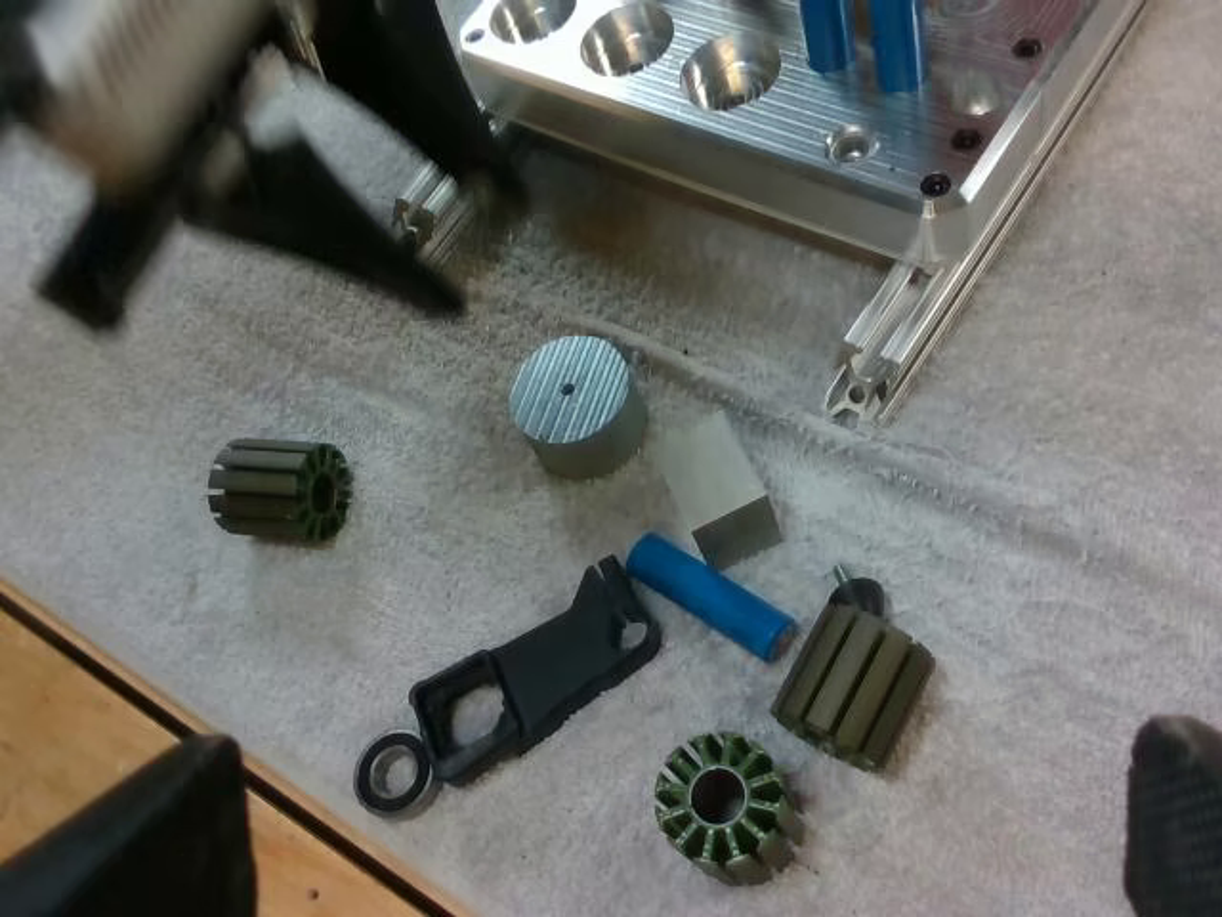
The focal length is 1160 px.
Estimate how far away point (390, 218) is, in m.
0.560
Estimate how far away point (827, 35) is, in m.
0.436
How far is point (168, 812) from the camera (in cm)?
8.5
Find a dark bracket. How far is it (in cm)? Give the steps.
Pixel: (579, 654)
Edge pixels: (427, 747), (640, 604)
Size in pixels = √((640 − 427)² + (747 − 604)²) = 257 px
True size ≈ 9.2 cm
Distance = focal length × true size ÷ size in pixels = 1160 × 9.2 ÷ 257 = 41.5 cm
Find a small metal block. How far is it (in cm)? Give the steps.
Pixel: (715, 486)
Edge pixels: (689, 429), (746, 554)
Size in pixels = √((746 − 689)² + (554 − 429)²) = 137 px
True size ≈ 5.0 cm
Distance = focal length × true size ÷ size in pixels = 1160 × 5.0 ÷ 137 = 42.3 cm
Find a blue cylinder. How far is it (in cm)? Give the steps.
Pixel: (736, 612)
Edge pixels: (632, 548), (788, 645)
Size in pixels = √((788 − 632)² + (645 − 548)²) = 184 px
True size ≈ 6.7 cm
Distance = focal length × true size ÷ size in pixels = 1160 × 6.7 ÷ 184 = 42.2 cm
